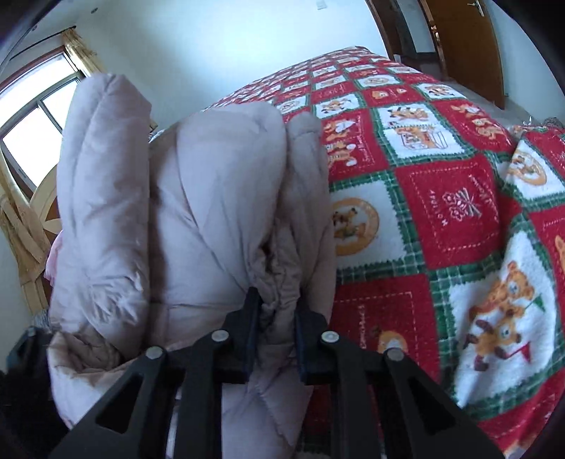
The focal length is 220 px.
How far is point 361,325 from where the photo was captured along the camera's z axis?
0.309 ft

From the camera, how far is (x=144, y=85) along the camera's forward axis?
150.1 cm

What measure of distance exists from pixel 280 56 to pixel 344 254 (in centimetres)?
193.5

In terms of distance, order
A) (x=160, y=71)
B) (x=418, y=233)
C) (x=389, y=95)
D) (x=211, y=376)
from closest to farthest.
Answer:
(x=211, y=376) → (x=418, y=233) → (x=389, y=95) → (x=160, y=71)

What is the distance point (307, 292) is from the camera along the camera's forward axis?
0.101m

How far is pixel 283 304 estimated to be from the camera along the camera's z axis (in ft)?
0.312

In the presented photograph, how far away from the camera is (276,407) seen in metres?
0.082

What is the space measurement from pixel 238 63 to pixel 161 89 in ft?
2.846

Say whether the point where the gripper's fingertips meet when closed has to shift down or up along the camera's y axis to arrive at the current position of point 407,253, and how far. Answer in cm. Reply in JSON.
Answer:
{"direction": "up", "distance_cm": 2.8}

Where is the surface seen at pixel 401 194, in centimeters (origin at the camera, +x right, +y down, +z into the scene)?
(8.5, -2.9, 12.5)

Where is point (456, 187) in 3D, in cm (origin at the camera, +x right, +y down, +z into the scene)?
(12.2, -3.4, 10.4)

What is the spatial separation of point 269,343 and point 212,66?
2.150 metres

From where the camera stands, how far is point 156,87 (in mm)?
1542

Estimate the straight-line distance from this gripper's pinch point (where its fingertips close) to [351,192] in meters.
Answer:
0.090

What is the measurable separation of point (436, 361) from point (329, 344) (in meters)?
0.056

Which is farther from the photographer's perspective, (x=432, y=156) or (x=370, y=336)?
(x=432, y=156)

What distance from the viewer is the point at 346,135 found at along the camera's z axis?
0.644 feet

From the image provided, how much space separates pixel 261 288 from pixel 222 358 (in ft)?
0.131

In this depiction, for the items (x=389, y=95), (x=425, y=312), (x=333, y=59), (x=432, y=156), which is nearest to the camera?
(x=425, y=312)

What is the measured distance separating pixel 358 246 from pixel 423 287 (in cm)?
4.7

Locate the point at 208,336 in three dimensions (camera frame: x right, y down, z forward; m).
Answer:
(-0.025, 0.037, 0.071)

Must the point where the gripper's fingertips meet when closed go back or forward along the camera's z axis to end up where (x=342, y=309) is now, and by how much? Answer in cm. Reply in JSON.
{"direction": "back", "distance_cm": 2.5}

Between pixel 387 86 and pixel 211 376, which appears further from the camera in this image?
pixel 387 86

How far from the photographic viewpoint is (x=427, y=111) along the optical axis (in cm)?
16.3

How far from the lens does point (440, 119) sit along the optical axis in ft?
0.478

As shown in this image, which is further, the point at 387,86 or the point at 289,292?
the point at 387,86

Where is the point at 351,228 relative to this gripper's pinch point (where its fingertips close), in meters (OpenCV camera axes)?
(0.047, -0.042, 0.002)
